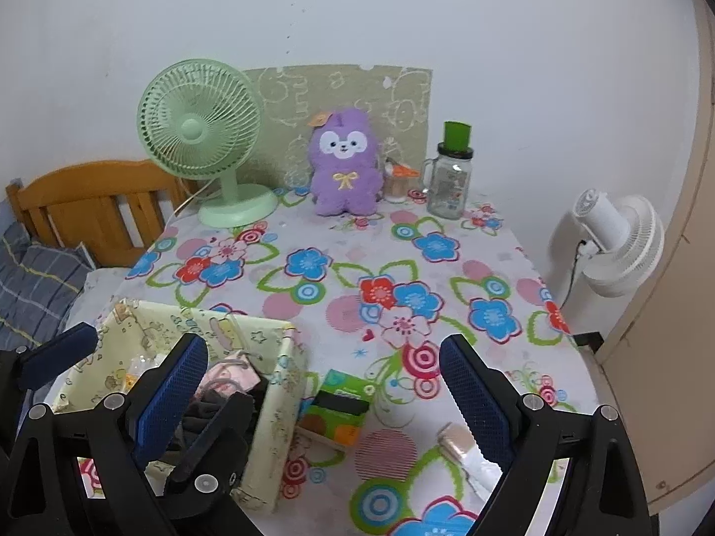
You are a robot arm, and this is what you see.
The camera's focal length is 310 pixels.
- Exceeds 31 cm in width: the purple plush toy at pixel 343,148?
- no
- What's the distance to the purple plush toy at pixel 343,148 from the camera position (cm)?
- 57.1 cm
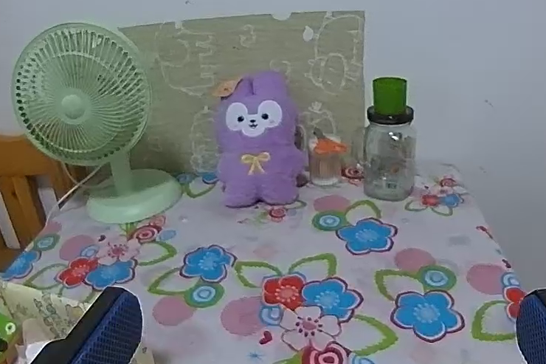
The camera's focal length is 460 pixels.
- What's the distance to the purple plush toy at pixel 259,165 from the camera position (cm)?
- 70.9 cm
